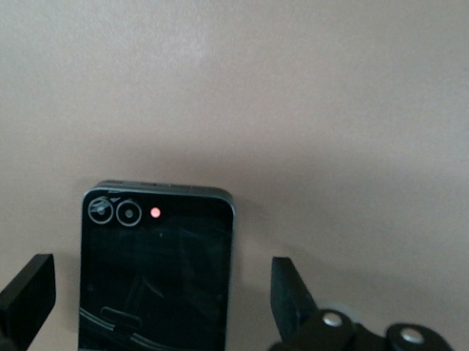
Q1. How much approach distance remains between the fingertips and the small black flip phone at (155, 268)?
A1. 0.3 inches.

